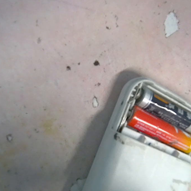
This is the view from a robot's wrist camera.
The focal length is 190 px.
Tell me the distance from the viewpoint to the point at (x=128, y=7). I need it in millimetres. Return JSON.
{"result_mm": 103}
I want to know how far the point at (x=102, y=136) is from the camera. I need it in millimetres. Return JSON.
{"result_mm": 99}
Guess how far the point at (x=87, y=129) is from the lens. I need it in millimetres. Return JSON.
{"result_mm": 97}
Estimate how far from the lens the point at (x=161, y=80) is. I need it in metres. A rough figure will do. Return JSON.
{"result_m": 0.11}
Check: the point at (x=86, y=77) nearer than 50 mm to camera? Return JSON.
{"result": false}
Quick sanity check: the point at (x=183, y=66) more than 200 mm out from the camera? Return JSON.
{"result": false}
